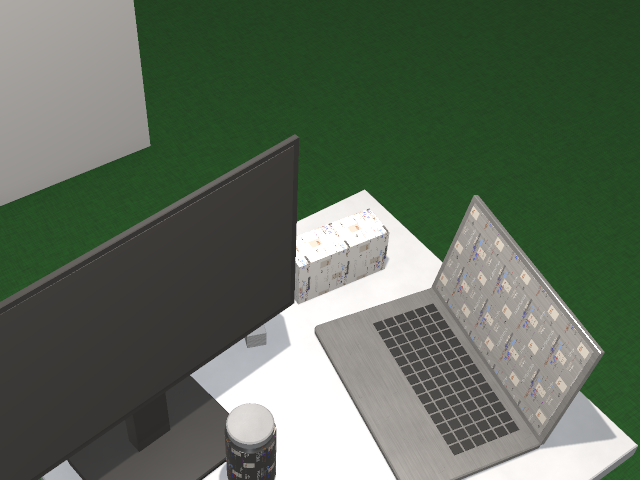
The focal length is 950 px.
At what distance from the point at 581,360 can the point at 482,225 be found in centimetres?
26.8

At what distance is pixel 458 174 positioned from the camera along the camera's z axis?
2939mm

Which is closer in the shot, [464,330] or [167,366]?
[167,366]

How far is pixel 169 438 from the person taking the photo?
4.526 ft

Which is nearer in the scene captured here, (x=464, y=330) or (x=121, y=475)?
(x=121, y=475)

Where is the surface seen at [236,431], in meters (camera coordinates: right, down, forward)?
(-0.109, 0.251, 1.251)

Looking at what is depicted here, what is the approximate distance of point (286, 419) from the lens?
4.663 feet

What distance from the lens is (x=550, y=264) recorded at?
2.690 metres

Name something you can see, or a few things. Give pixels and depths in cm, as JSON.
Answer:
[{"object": "box", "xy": [339, 254], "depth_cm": 154.3}, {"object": "laptop", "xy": [464, 359], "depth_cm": 149.5}]

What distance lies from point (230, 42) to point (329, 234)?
77.59 inches

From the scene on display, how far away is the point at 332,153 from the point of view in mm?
2984

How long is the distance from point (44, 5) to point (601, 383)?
5.618ft

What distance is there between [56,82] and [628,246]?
1677 millimetres

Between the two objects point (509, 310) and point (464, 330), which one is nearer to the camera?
point (509, 310)

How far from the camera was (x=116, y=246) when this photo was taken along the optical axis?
1058 millimetres

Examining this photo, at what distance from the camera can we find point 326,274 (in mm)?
1561

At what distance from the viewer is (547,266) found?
2.684 metres

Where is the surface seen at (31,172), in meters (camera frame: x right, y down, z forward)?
(-0.832, -0.195, 2.753)
